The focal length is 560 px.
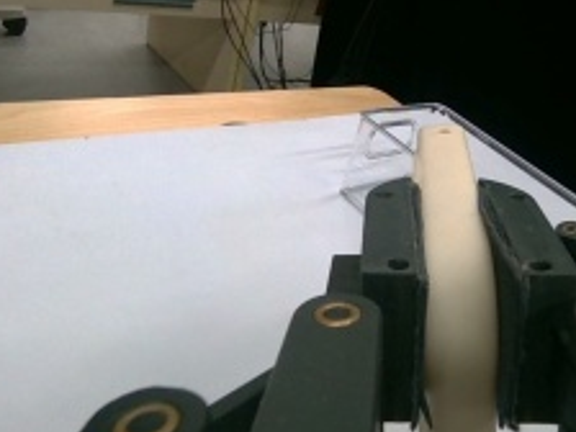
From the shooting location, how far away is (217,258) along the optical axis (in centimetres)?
36.2

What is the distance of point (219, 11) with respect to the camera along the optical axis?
1599 millimetres

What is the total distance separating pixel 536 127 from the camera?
4.131ft

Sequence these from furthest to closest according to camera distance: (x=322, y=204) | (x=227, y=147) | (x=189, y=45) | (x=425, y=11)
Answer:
(x=189, y=45)
(x=425, y=11)
(x=227, y=147)
(x=322, y=204)

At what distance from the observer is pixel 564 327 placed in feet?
0.237

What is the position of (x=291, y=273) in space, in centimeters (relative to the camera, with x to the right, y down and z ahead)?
(0.4, 3.7, 36.5)

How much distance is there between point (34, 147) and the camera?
16.53 inches

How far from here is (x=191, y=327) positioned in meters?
0.314

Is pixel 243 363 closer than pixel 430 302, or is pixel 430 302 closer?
pixel 430 302

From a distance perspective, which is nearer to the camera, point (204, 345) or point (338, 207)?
point (204, 345)

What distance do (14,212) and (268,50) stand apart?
151.5 centimetres

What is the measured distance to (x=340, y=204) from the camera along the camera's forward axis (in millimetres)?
444

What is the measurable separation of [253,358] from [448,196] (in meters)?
0.213

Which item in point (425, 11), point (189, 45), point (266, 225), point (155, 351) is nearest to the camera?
point (155, 351)

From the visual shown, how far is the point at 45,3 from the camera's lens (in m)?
1.387

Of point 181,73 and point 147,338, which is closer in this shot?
point 147,338

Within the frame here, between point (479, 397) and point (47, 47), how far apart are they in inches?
82.95

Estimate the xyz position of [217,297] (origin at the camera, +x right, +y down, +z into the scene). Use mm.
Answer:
(-39, 46, 336)

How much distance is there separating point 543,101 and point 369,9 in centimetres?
51.3

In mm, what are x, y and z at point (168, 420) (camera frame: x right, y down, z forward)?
(-11, 20, 59)

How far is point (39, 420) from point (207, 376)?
0.071m

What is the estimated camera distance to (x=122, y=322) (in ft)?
1.011

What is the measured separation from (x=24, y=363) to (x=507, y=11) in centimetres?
130.2
